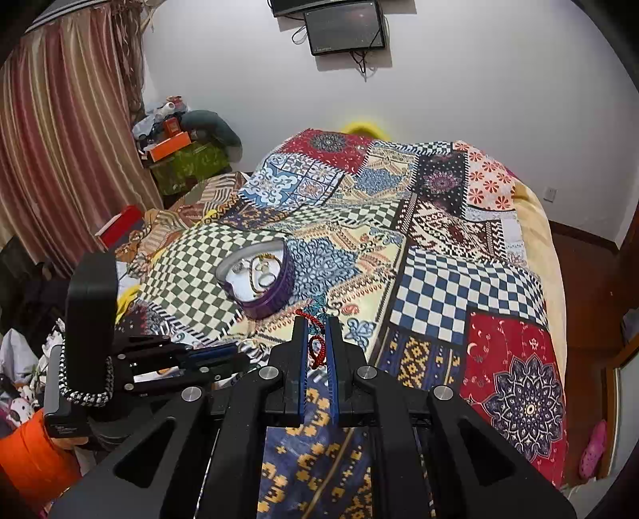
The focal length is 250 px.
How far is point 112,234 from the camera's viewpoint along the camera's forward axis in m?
0.97

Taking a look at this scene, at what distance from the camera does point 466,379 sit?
7.14 inches

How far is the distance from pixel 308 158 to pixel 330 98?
35.18 inches

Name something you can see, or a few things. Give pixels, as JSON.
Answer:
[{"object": "red cord bracelet", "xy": [317, 347]}]

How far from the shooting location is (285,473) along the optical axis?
0.12 m

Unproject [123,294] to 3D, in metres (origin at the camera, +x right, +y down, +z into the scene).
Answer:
(-0.589, 0.095, 0.605)

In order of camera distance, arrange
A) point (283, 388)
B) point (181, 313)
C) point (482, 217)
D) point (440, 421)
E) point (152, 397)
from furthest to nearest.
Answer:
point (482, 217) > point (181, 313) > point (152, 397) > point (283, 388) > point (440, 421)

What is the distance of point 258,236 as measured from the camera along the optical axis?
37.7cm

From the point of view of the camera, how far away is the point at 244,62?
1.15 meters

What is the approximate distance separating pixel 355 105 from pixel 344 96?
82 mm

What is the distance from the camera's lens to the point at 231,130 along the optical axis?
1.53 meters

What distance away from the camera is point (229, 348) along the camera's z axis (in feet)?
0.67

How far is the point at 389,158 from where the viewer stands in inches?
24.80

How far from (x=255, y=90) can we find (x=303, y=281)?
1553 millimetres

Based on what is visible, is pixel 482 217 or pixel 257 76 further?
pixel 257 76

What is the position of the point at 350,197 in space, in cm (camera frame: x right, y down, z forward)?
(9.0, -15.2, 54.7)

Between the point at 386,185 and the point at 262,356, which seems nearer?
the point at 262,356

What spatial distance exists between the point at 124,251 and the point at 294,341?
1.05 m
